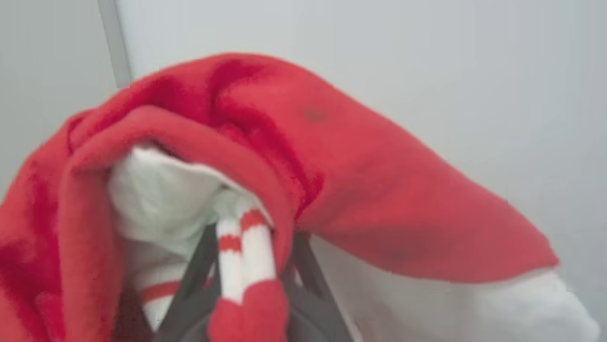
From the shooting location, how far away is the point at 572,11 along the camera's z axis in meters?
0.419

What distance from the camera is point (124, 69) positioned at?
1.936 feet

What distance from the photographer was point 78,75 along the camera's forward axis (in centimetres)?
51.3

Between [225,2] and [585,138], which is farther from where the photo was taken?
[225,2]

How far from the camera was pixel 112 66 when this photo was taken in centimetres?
56.8

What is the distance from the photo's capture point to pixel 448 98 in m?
0.490

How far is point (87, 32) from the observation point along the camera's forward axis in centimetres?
52.8

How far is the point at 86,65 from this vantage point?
0.524m

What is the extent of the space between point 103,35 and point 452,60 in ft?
1.365

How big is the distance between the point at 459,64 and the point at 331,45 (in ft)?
0.458

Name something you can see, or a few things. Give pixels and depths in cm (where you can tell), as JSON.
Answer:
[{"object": "pale wall", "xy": [511, 22], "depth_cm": 44.1}, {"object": "garment", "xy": [329, 185]}]

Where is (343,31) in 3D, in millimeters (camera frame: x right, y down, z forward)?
(44, -155, 505)

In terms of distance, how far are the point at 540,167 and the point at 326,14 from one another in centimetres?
28.1

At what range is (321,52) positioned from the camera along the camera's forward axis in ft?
1.717

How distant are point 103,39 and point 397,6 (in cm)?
35.7

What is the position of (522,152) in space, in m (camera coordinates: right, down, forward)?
(0.228, -0.019, 0.481)

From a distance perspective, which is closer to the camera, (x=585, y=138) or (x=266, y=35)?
(x=585, y=138)

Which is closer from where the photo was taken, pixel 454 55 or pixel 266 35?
pixel 454 55
